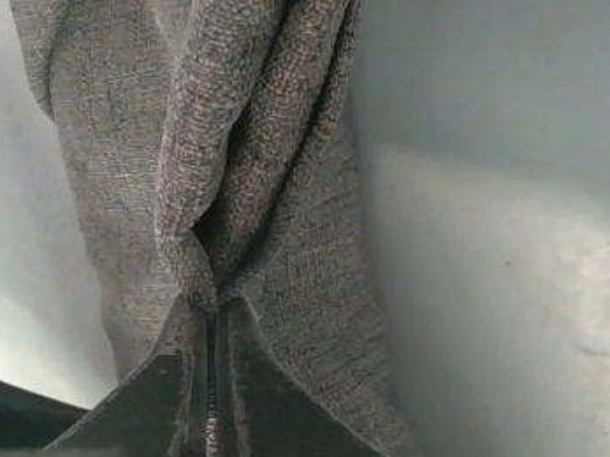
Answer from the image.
<question>The surface at (123, 125) and the surface at (246, 366): which of them is farther from the lens? Format: JSON</question>
<answer>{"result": "surface at (123, 125)"}</answer>
<question>how far is the surface at (92, 53) from the surface at (440, 445) in real life
In cm, please. Format: JSON</question>
<answer>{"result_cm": 13.2}</answer>
<question>Quick one: depth of the surface at (429, 58) (cm)? Format: JSON</question>
<answer>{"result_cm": 15.4}</answer>
